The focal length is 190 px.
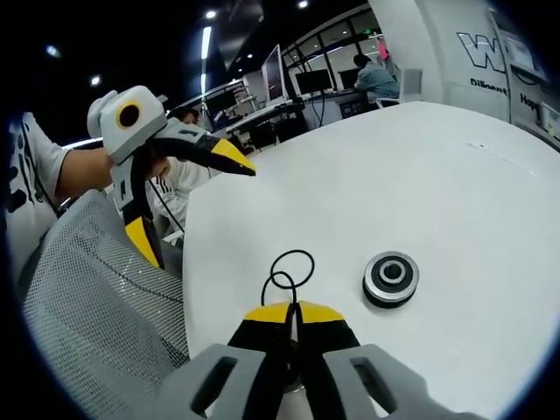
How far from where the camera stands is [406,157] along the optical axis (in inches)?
10.12

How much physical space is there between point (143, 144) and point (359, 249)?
0.249 metres

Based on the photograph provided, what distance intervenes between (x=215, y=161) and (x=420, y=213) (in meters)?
0.214

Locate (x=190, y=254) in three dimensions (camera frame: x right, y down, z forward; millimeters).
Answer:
(-144, 58, 240)

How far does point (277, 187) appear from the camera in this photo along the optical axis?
12.07 inches

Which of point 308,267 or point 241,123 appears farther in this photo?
point 241,123

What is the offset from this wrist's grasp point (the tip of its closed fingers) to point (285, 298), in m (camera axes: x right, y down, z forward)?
(-0.007, 0.008, 0.018)

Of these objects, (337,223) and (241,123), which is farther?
(241,123)

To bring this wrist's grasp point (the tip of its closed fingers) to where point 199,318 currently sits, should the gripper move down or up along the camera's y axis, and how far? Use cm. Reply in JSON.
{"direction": "down", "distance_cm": 4.1}

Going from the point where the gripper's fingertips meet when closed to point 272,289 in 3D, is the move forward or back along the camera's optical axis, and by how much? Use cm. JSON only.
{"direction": "forward", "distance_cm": 3.0}

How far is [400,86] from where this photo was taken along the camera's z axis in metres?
1.161

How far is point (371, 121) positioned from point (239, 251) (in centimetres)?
54.5

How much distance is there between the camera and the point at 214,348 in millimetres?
51

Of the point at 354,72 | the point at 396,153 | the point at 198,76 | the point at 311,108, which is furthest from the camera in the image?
the point at 198,76

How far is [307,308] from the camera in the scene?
98mm

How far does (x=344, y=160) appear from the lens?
313 mm

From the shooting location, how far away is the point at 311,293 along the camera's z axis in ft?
0.459

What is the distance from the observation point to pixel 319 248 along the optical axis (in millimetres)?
175

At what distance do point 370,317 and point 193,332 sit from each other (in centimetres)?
15.8

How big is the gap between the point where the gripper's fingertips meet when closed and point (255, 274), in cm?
6.2

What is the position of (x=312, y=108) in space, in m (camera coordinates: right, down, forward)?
(0.290, -1.286, 1.953)

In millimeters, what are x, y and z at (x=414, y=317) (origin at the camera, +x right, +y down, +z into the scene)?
(88, 71, 92)

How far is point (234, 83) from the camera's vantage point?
3.719 m

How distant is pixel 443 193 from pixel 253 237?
245 millimetres

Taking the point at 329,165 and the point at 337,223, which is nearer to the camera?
the point at 337,223

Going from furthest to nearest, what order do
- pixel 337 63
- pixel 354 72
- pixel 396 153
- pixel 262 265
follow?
pixel 337 63 → pixel 354 72 → pixel 396 153 → pixel 262 265

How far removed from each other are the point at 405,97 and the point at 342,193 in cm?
177.2
